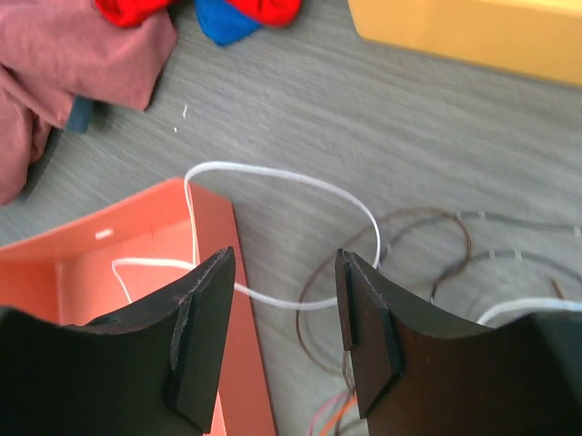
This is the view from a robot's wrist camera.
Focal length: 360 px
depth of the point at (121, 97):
0.297 metres
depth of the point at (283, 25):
0.265 metres
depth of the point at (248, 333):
0.230 metres
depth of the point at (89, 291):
0.300 metres
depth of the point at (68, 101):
0.289 metres
